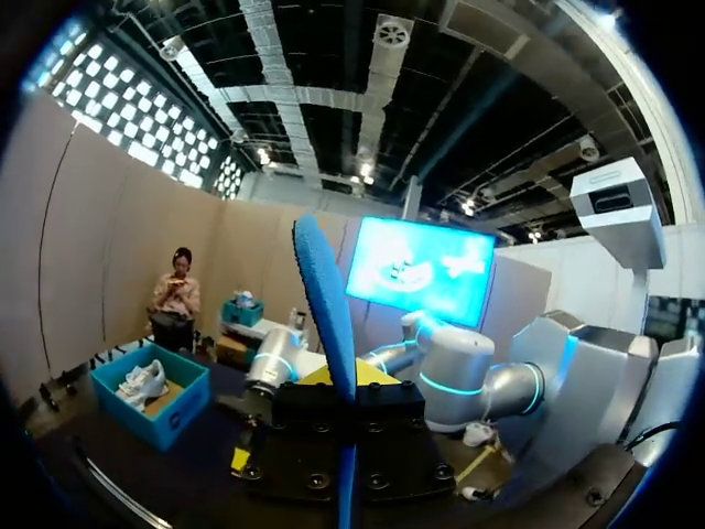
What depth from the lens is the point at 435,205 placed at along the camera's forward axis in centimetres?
735.4

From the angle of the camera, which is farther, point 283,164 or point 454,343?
point 283,164

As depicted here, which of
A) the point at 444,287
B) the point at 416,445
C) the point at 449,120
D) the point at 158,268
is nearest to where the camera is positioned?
the point at 416,445

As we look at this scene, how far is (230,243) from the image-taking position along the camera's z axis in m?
2.50

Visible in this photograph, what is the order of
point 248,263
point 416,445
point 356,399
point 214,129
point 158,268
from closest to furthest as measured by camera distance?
point 416,445 → point 356,399 → point 158,268 → point 248,263 → point 214,129

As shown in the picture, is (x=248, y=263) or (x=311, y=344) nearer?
(x=311, y=344)

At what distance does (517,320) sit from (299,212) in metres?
2.61

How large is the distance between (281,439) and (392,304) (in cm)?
167.4

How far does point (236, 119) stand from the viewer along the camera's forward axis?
183.58 inches

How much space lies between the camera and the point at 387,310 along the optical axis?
2.12m

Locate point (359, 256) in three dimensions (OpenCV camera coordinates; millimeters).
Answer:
(70, -107, 1824)

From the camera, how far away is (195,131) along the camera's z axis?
172.48 inches

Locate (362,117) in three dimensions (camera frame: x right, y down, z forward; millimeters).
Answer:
(259, -3226, 4173)

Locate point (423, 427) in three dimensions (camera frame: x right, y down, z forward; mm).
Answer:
(27, 58, 69)

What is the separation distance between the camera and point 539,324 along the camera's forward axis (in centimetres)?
40.2

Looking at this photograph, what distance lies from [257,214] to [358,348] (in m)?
1.86

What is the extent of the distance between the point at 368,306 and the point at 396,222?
0.86 m

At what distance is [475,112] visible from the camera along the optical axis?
3.07 m

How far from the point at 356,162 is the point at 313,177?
66.98 inches

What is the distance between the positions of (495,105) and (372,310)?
405.3 cm

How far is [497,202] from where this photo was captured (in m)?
6.03

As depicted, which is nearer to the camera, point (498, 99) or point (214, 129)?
point (498, 99)

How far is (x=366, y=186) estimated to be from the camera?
7544mm
